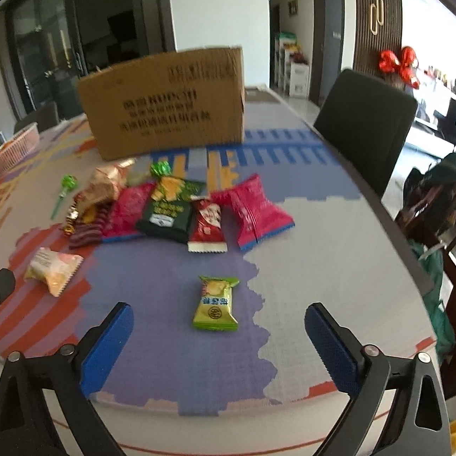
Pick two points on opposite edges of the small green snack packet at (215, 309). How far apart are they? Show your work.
Real size ≈ 3.8 cm
Opposite edges: (215, 330), (217, 277)
Size in the image = √((217 − 215)² + (330 − 277)²) = 53 px
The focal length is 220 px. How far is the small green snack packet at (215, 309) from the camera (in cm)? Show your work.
Distance = focal length × real size ÷ size in the image = 220 × 3.8 ÷ 53 = 15.8 cm
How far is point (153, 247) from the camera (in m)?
0.200
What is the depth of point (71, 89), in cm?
112.9
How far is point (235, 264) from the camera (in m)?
0.184
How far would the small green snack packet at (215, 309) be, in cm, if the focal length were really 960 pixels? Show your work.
Distance = focal length × real size ÷ size in the image = 960 × 3.8 ÷ 53 = 68.8 cm
